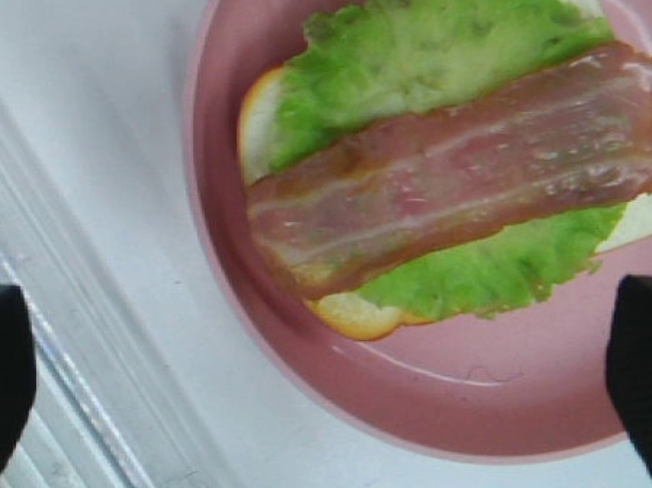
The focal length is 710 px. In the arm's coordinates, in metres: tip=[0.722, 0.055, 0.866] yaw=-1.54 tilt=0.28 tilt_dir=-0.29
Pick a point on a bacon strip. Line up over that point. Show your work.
Bacon strip: pixel (462, 182)
Where the gripper would land: (287, 220)
Gap right in the picture ≈ 0.051 m
Gap up in the picture ≈ 0.011 m
Picture right, in the arm's axes = (cos(yaw), sin(yaw)) = (cos(-1.54), sin(-1.54)) = (0.031, -1.000)
Picture up, in the arm's axes = (-sin(yaw), cos(yaw)) = (1.000, 0.031)
Move = gap right · picture right + gap up · picture up = 0.051 · (0.031, -1.000) + 0.011 · (1.000, 0.031) = (0.013, -0.051) m
Target = tip + move = (0.722, 0.055) + (0.013, -0.051) = (0.735, 0.004) m
Distance to move = √(0.013² + (-0.051)²) = 0.053 m
Already lined up (within 0.02 m)? 0.053 ≥ 0.02, so no
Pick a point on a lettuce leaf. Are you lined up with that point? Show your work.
Lettuce leaf: pixel (440, 29)
Where the gripper would land: (287, 220)
Gap right in the picture ≈ 0.048 m
Gap up in the picture ≈ 0.057 m
Picture right, in the arm's axes = (cos(yaw), sin(yaw)) = (cos(-1.54), sin(-1.54)) = (0.031, -1.000)
Picture up, in the arm's axes = (-sin(yaw), cos(yaw)) = (1.000, 0.031)
Move = gap right · picture right + gap up · picture up = 0.048 · (0.031, -1.000) + 0.057 · (1.000, 0.031) = (0.058, -0.046) m
Target = tip + move = (0.722, 0.055) + (0.058, -0.046) = (0.780, 0.009) m
Distance to move = √(0.058² + (-0.046)²) = 0.074 m
Lined up (within 0.02 m)? 0.074 ≥ 0.02, so no
